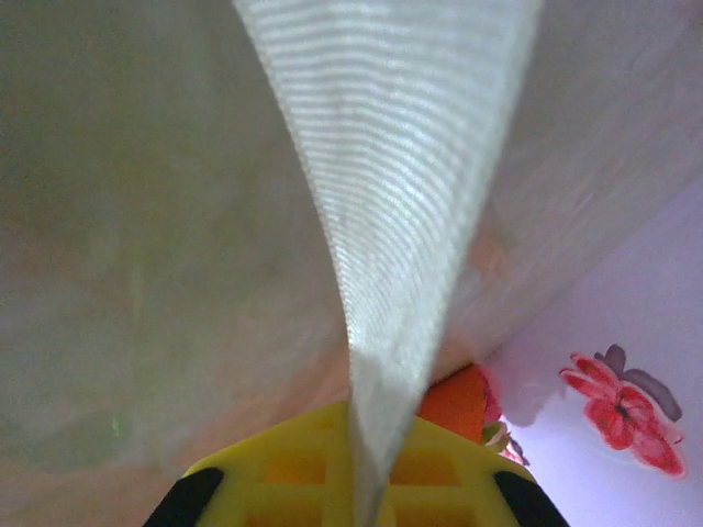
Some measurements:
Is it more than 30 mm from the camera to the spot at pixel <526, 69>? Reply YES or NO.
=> YES
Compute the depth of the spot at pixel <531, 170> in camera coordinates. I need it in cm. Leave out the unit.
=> 11.4
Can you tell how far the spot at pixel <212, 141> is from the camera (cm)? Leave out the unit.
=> 5.0
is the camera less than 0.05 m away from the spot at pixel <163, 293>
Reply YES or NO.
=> NO
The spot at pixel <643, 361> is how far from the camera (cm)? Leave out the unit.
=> 35.7
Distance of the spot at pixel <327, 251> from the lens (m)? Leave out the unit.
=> 0.087
